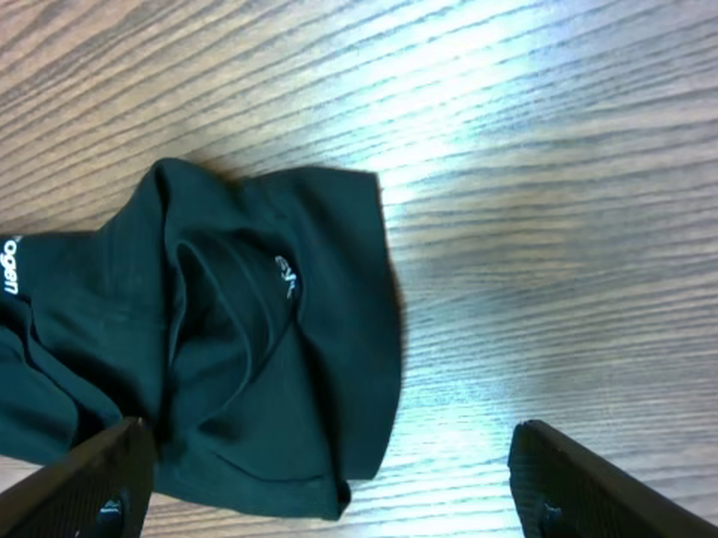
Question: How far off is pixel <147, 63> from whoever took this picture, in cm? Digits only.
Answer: 24.4

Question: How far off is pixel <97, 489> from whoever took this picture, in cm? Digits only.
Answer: 7.2

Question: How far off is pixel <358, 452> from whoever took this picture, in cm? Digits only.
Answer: 26.3

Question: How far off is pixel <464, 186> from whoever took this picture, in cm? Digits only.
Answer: 22.6

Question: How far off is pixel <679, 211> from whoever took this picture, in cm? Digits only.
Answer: 20.9

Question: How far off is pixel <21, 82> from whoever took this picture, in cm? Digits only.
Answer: 26.3

